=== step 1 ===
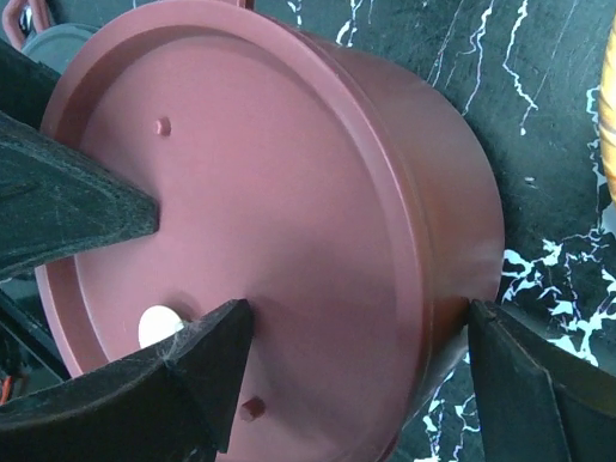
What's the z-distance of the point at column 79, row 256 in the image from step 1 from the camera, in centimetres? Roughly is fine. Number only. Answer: 20
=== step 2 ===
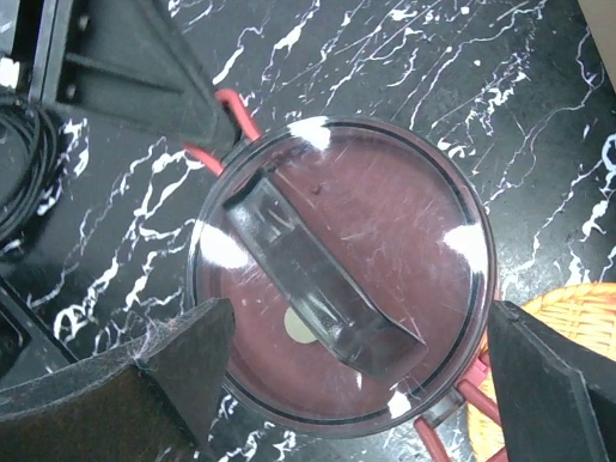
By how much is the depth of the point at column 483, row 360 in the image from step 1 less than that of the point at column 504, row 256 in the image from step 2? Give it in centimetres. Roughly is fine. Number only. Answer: 25
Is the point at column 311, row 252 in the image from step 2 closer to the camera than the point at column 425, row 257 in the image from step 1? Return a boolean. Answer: false
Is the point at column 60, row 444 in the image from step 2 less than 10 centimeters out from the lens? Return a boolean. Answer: true
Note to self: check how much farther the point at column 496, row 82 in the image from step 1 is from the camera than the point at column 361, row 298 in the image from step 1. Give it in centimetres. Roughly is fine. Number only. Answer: 6
